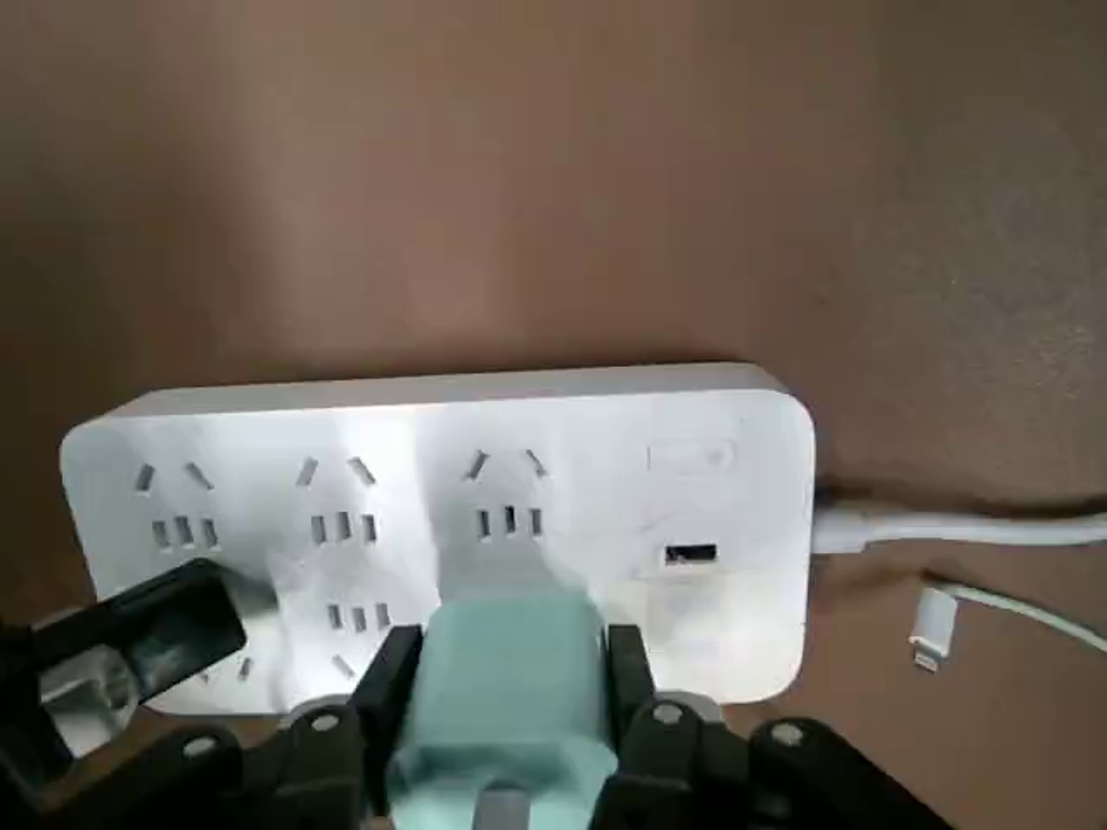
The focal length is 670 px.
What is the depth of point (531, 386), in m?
0.162
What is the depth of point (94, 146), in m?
0.165
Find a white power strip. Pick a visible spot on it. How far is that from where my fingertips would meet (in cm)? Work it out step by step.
Where the fingertips would meet: at (519, 652), depth ≈ 15.6 cm
White power strip: at (364, 502), depth ≈ 16.2 cm
Forward = object depth - fingertip depth = 16.2 - 15.6 = 0.6 cm
Right of the fingertips ≈ -3.8 cm
Down from the fingertips ≈ -3.4 cm
Total distance = √(forward² + right² + down²) = √(0.6² + (-3.8)² + (-3.4)²) = 5.1 cm
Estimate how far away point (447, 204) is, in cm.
16.8
